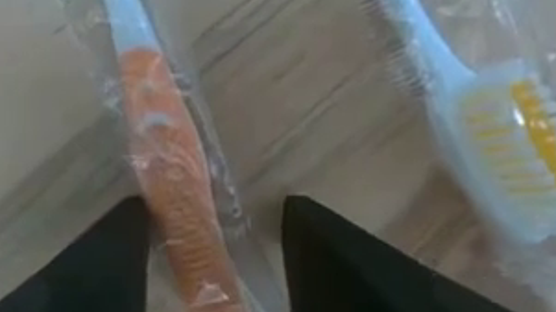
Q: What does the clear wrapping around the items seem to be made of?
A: Thin transparent plastic
Q: Checking: how far is the spot seen at column 157, row 122 from my camera right now? (Unit: centimeters)
A: 9.9 centimeters
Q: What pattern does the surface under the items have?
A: It has a wood-grain pattern with darker streaks running diagonally.
Q: Is the surface at column 490, row 204 farther from the camera than the surface at column 159, row 24, or is it the other way around?
A: the surface at column 490, row 204
Q: Quick check: how far is the surface at column 159, row 24 from the spot seen at column 157, row 122? (Unit: centimeters)
A: 1.6 centimeters
Q: How far away from the viewer does the surface at column 324, row 28 sit? (Unit: centimeters)
A: 10.2 centimeters
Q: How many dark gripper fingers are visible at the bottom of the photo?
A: Two
